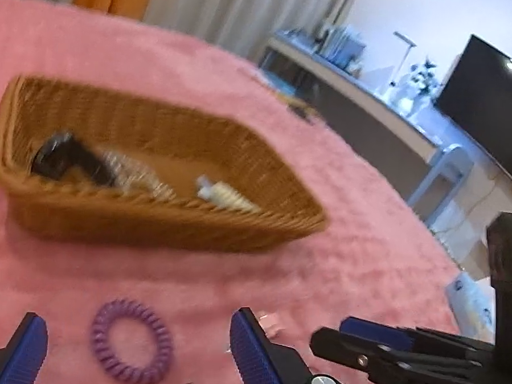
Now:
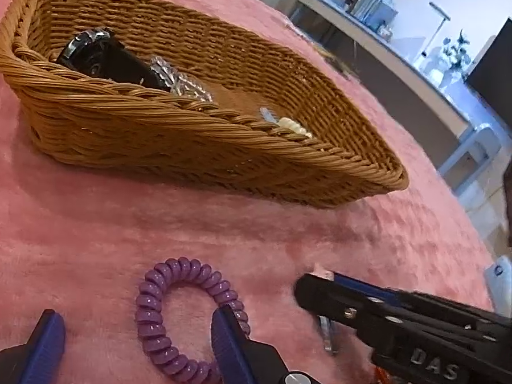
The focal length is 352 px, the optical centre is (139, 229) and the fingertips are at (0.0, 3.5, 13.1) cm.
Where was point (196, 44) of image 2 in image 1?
[147, 126]
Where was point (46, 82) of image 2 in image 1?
[24, 190]
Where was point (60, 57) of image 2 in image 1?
[34, 160]
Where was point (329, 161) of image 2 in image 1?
[248, 222]
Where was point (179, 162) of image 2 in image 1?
[124, 232]
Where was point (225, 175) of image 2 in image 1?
[162, 238]
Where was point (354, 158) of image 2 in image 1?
[273, 215]
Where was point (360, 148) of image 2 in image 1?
[285, 201]
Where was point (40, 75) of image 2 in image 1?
[20, 185]
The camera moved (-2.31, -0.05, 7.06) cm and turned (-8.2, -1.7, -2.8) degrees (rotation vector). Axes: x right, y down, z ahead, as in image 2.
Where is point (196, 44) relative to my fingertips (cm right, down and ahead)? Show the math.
In image 1: (147, 126)
Lens distortion: too large to triangulate
Estimated depth ≈ 27.5 cm
Right of the camera ≈ 5.0 cm
Down from the camera ≈ -16.2 cm
Offset = (right, down, depth) - fingertips = (5.0, -16.2, 27.5) - (0.0, 3.5, 13.1) = (5.0, -19.7, 14.4) cm
If I closed now, would that point be between the fingertips? no
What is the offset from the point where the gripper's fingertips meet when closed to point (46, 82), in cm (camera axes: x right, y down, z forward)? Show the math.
In image 1: (24, 190)
Lens distortion: too large to triangulate
Estimated depth ≈ 11.2 cm
Right of the camera ≈ -3.2 cm
Down from the camera ≈ -5.1 cm
Offset = (right, down, depth) - fingertips = (-3.2, -5.1, 11.2) - (0.0, 3.5, 13.1) = (-3.2, -8.6, -1.9) cm
If I closed now, would that point be between the fingertips? no
